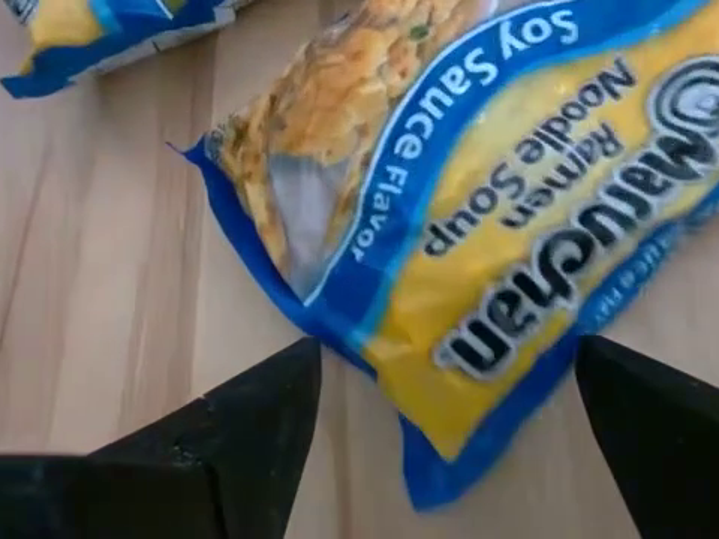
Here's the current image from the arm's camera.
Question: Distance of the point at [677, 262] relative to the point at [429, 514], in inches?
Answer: The vector from the point at [429, 514] to the point at [677, 262] has a length of 3.5 in.

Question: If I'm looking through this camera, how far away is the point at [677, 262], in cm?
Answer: The distance between the lens and the point at [677, 262] is 11.6 cm.

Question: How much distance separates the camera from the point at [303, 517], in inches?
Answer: The range from the camera to the point at [303, 517] is 4.9 in.

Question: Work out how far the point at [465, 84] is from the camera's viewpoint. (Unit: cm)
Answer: From the lens, the point at [465, 84] is about 11.6 cm away.

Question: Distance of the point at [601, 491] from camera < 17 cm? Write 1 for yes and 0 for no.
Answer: 1

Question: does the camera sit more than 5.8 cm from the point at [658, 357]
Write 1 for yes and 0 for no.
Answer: 1

